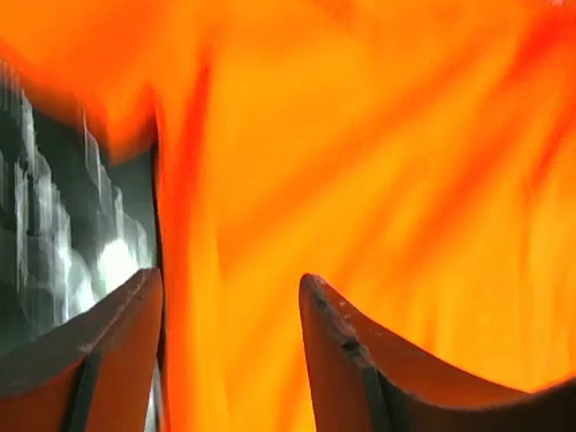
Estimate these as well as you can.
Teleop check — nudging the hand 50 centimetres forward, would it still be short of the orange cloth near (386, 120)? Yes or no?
No
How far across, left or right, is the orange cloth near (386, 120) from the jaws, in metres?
Right: 0.099 metres
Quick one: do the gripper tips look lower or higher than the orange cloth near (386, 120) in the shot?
Lower
